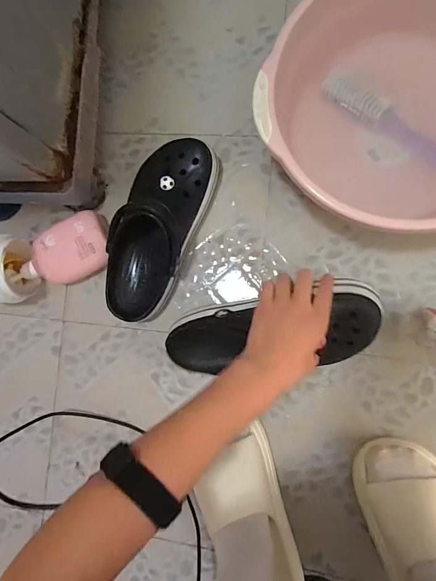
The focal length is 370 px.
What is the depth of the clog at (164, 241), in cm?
50.7
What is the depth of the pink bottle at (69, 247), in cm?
54.7
